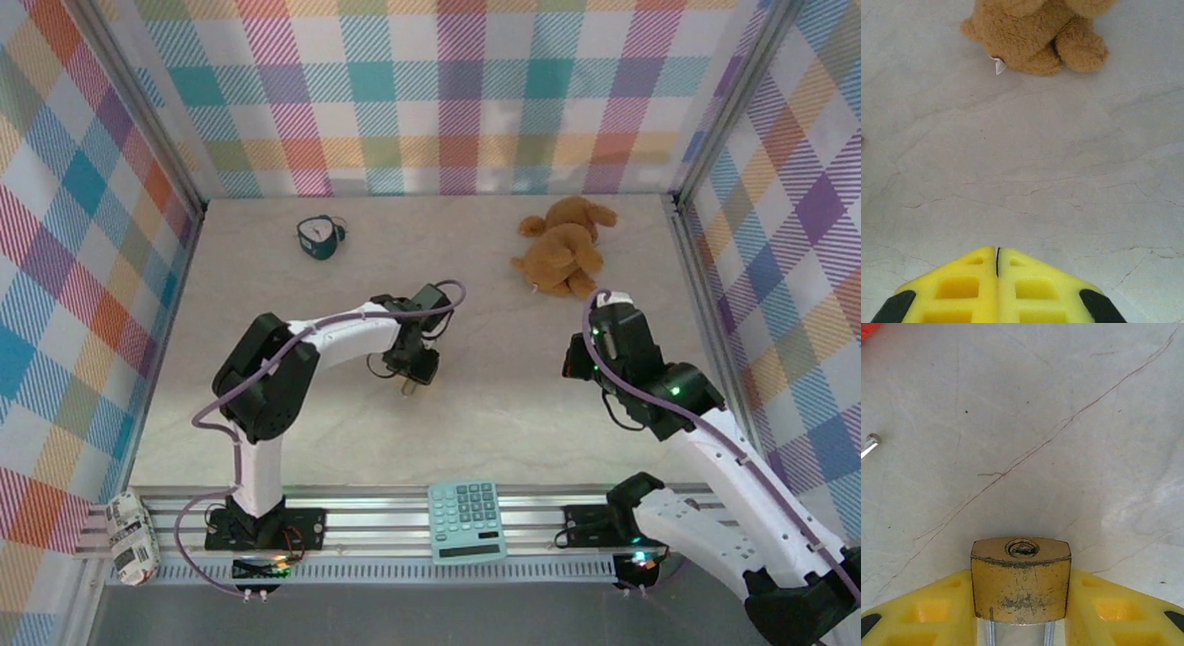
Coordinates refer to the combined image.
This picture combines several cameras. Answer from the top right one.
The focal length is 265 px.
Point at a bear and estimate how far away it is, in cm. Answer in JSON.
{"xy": [1036, 34], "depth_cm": 29.5}
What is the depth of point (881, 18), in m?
0.447
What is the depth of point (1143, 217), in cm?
27.1
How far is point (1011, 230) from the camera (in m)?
0.292
